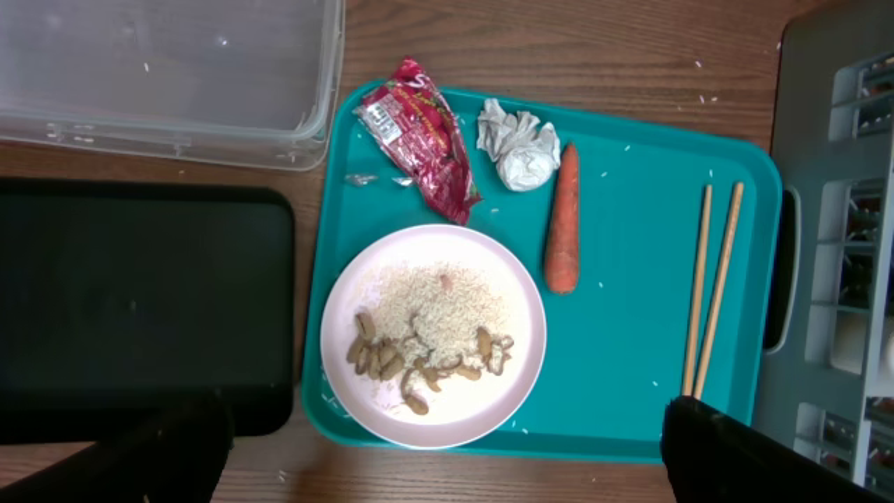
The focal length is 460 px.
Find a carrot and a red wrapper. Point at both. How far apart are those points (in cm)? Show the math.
Carrot: at (563, 242), depth ≈ 38.3 cm
Red wrapper: at (408, 118), depth ≈ 36.8 cm
Offset across the image ≈ 16.4 cm
Depth offset = 38.3 - 36.8 = 1.5 cm
Total distance = √(offset across the image² + depth offset²) = √(16.4² + 1.5²) = 16.5 cm
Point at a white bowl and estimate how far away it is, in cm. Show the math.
Pixel: (472, 405)
Opposite edges: (353, 416), (513, 256)
Apparent size = √((513 - 353)² + (416 - 256)²) = 226 px
Actual size ≈ 18.6 cm
Depth = focal length · actual size / apparent size = 460 · 18.6 / 226 = 37.9 cm
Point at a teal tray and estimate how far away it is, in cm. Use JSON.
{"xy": [591, 412], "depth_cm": 41.5}
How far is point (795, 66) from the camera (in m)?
0.420
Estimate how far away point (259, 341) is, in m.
0.369
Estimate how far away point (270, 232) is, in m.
0.369
